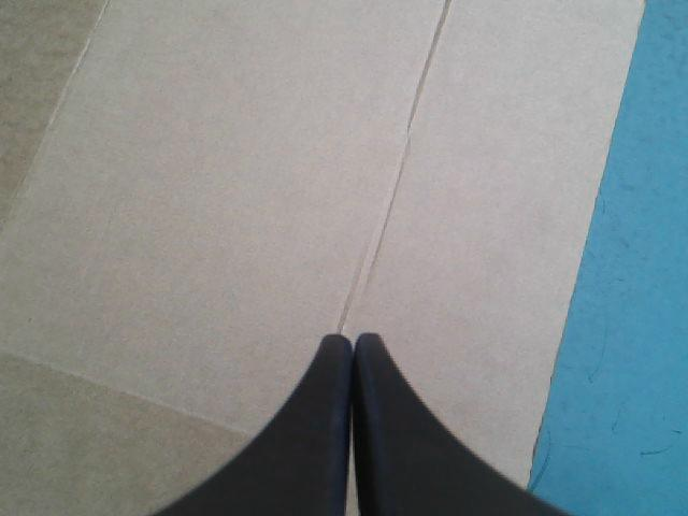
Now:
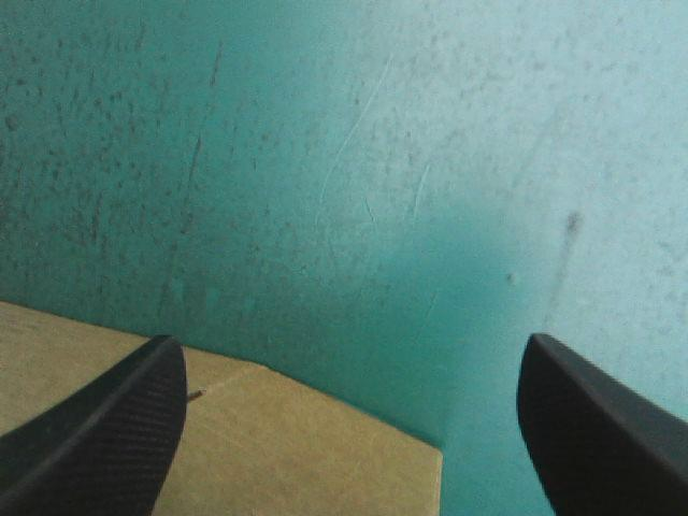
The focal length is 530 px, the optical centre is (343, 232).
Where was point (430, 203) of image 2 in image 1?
out of view
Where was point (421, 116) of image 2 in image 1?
out of view
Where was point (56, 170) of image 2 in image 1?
out of view
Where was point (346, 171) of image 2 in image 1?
out of view
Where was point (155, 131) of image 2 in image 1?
out of view
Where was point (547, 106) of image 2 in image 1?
out of view
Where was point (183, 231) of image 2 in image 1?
out of view
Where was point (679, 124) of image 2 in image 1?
out of view
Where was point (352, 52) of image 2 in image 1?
out of view
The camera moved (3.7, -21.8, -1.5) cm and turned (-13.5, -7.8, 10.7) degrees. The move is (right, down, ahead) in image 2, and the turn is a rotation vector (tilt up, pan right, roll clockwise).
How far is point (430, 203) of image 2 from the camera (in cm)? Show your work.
Same point in image 1: out of view, so can't triangulate
Depth ≈ 26.3 cm
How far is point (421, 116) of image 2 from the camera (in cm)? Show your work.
Same point in image 1: out of view, so can't triangulate
Depth ≈ 26.3 cm
